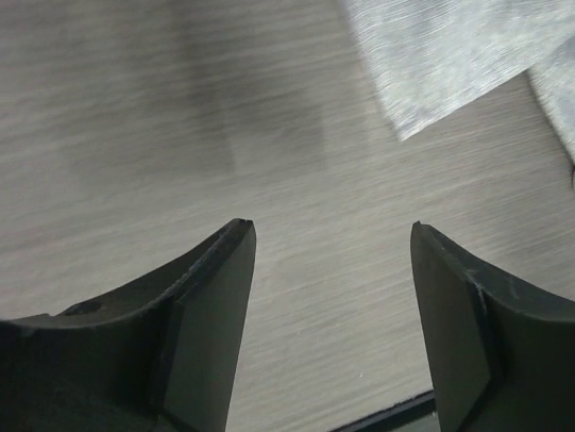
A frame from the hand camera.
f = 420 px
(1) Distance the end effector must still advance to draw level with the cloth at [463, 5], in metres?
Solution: 0.078 m.
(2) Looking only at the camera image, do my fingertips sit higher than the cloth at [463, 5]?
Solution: No.
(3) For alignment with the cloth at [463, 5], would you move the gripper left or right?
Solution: Right.
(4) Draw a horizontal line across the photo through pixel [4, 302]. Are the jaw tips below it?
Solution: No.
